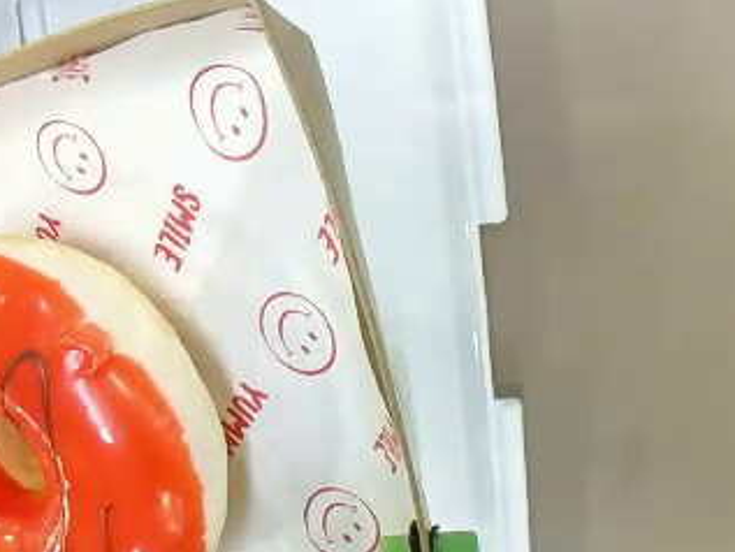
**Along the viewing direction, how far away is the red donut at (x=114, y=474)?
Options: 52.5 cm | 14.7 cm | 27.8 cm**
14.7 cm

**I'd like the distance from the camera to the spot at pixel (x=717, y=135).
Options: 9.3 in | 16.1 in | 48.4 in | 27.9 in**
16.1 in

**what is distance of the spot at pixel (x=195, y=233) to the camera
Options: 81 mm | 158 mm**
158 mm

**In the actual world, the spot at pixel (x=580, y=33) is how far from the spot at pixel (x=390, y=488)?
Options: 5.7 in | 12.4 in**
12.4 in

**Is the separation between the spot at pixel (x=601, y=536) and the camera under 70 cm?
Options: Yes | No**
Yes

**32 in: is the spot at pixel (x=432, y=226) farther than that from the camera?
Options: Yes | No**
No

